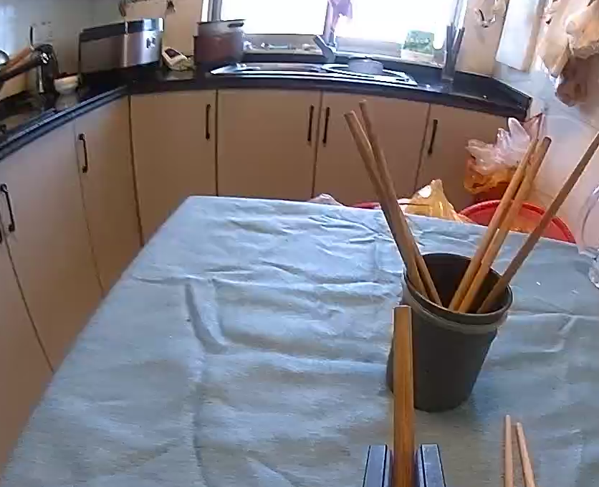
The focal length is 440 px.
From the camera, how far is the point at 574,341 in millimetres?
393

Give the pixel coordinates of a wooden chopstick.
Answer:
(403, 396)

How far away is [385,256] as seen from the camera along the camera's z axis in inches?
20.70

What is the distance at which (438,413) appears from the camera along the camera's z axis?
31.2 centimetres

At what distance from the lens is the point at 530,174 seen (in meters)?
0.307

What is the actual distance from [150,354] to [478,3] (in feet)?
6.336

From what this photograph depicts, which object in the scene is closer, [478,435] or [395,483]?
[395,483]

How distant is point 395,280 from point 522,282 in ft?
0.546

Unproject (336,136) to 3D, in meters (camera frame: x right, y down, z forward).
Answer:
(0.115, -0.375, 1.515)

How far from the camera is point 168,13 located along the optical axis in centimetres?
183.9

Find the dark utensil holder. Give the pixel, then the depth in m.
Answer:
(444, 353), 0.285 m

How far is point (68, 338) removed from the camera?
4.194 feet

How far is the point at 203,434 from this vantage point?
11.55 inches

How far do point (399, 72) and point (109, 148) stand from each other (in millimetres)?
1164

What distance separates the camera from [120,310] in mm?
419

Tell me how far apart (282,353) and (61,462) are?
207mm

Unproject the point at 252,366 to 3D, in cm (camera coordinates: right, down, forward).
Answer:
(-4.1, 10.0, 35.6)

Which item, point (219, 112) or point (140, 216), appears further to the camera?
point (140, 216)

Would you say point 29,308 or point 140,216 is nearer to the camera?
point 29,308

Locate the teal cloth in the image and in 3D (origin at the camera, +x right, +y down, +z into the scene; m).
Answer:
[279,367], at (-0.018, 0.101, 0.356)
